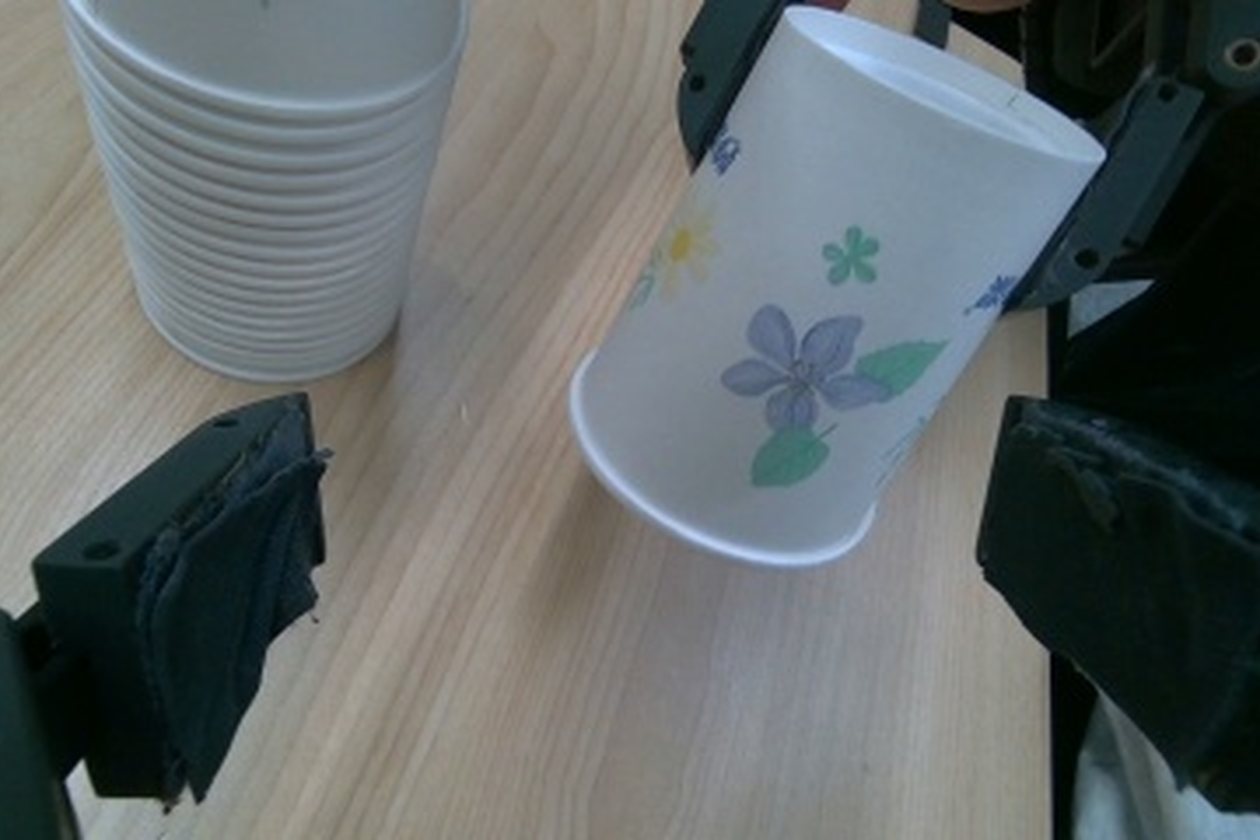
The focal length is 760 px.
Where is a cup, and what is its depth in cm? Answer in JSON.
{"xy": [890, 180], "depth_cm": 10.5}
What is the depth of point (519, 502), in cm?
21.2
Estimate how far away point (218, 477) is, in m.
0.071
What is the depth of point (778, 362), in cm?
12.2
